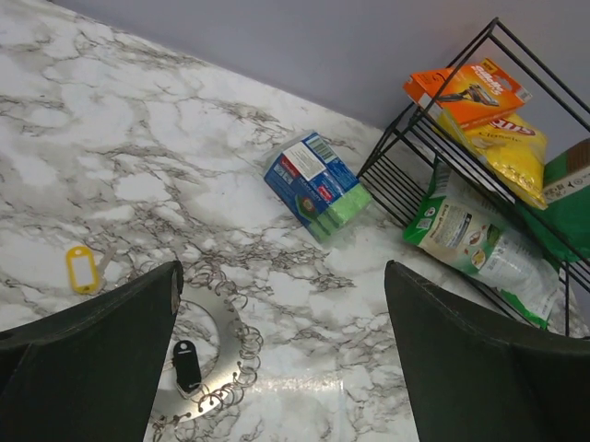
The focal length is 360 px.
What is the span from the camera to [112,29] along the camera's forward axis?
49.7 cm

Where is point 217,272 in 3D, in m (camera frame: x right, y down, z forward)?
(-0.090, 0.052, 0.405)

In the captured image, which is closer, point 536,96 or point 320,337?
point 320,337

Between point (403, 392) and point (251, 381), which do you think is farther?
point (403, 392)

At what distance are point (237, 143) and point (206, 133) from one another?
4.3 cm

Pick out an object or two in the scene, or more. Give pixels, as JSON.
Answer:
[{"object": "wire rack", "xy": [398, 189]}]

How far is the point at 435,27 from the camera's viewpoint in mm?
524

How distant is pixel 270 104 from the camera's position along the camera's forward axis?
0.574 metres

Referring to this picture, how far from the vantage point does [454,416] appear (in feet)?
0.279

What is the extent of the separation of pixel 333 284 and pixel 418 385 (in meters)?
0.363

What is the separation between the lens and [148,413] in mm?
119

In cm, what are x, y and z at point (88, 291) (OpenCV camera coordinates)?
(-19.6, 6.2, 33.7)

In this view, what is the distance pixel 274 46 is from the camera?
545 mm

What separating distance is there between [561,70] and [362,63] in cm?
33.4

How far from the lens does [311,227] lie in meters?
0.484

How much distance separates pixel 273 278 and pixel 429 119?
276 millimetres

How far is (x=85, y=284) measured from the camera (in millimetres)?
338

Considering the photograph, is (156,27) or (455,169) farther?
(156,27)
